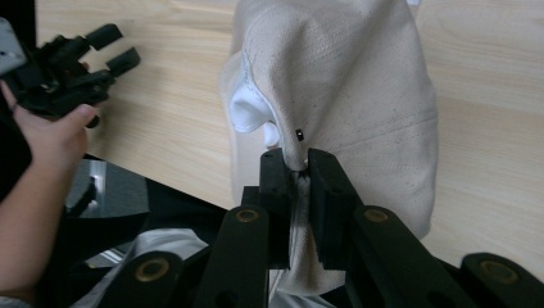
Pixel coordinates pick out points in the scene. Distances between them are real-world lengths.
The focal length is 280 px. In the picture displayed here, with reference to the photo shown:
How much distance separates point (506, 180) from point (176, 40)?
1.280ft

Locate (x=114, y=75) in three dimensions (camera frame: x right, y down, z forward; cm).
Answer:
(-19.4, -9.7, 34.2)

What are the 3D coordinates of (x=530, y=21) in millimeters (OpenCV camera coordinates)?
(207, -106, 222)

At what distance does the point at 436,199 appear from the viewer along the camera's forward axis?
0.884 ft

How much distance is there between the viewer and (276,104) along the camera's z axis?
98 millimetres

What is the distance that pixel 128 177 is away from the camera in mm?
1288

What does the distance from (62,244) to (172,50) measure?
432 mm

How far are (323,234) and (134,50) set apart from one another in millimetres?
351

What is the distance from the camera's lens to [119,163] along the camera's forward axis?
0.438 meters

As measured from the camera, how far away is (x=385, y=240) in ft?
0.199

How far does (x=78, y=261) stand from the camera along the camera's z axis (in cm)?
55.4

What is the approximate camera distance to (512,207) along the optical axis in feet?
0.808

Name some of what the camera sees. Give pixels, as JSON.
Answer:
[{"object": "white cap", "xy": [347, 82]}]

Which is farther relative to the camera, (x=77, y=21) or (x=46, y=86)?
(x=77, y=21)

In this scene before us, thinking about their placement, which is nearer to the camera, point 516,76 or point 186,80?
point 516,76

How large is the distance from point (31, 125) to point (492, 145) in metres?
0.483

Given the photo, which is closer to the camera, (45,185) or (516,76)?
(516,76)

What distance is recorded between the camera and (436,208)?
27.1cm
